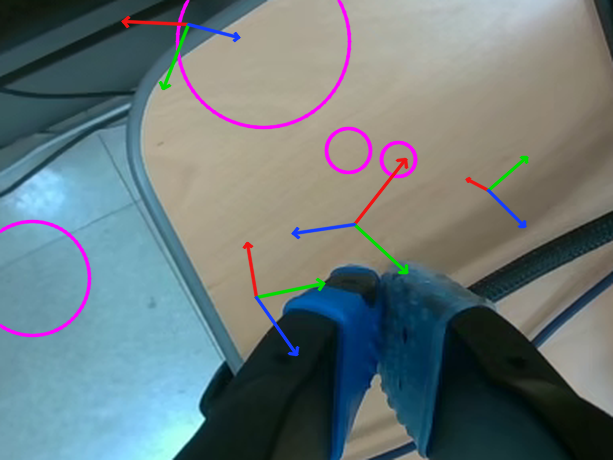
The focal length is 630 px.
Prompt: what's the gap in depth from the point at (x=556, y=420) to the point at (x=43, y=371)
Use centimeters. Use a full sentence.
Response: Subtracting the depth of the point at (x=556, y=420) from that of the point at (x=43, y=371) gives 103.0 cm.

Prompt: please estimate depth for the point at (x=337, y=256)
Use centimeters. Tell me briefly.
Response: The depth at the point at (x=337, y=256) is 32.8 cm.

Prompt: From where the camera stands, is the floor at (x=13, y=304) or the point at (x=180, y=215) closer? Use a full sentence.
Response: Between the floor at (x=13, y=304) and the point at (x=180, y=215), the one that comes first in depth is the point at (x=180, y=215).

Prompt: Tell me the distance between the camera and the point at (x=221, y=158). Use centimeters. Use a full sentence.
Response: The estimated depth of the point at (x=221, y=158) from the camera is 31.6 cm.

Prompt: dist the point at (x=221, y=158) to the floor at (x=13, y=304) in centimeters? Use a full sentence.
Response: The 3D distance between the point at (x=221, y=158) and the floor at (x=13, y=304) comes to 90.5 cm.

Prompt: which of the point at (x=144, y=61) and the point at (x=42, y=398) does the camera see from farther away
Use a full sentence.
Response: In terms of distance to the camera, between the point at (x=144, y=61) and the point at (x=42, y=398) the larger belongs to the point at (x=42, y=398).

